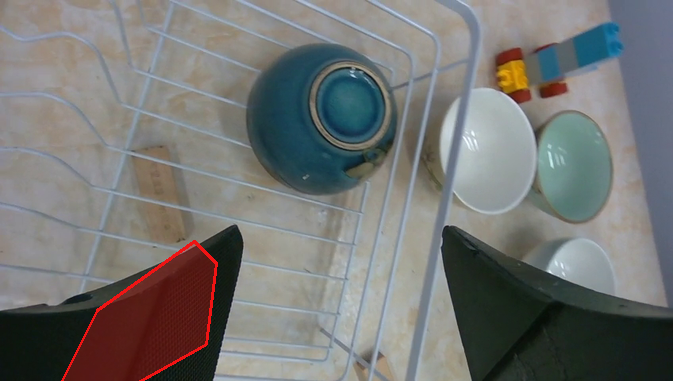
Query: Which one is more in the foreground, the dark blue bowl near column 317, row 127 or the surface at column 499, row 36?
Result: The dark blue bowl near column 317, row 127.
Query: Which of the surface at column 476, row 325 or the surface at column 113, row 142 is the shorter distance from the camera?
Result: The surface at column 476, row 325.
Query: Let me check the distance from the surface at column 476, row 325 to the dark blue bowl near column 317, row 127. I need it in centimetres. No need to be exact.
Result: Around 15 cm.
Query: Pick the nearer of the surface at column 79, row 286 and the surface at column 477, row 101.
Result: The surface at column 79, row 286.
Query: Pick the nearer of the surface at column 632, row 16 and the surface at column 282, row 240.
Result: The surface at column 282, row 240.
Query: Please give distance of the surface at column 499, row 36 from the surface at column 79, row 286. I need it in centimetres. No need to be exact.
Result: Around 49 cm.
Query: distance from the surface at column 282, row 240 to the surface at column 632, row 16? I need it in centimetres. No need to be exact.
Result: Around 61 cm.
